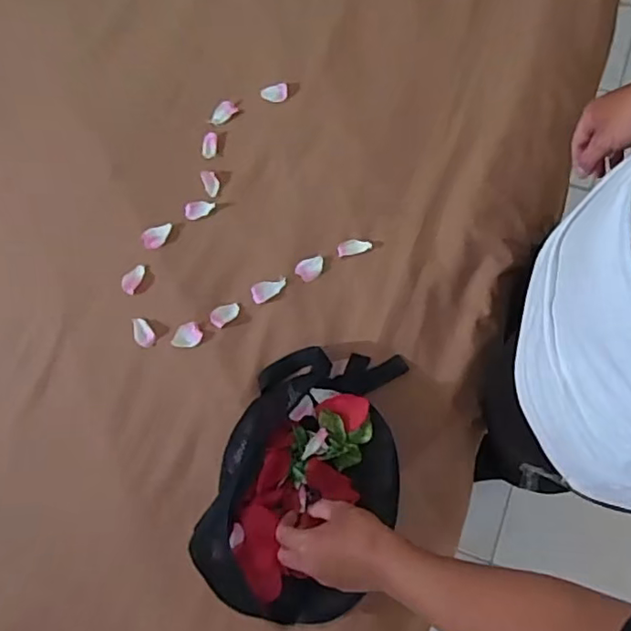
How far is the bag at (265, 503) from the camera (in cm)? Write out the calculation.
Endpoints: (358, 353), (255, 618)
Physical size ≈ 32.4 cm
Size in the image = √((358 − 255)² + (618 − 353)²) = 284 px
Focal length ≈ 580 px
Distance = focal length × physical size ÷ size in the image = 580 × 32.4 ÷ 284 = 66.2 cm
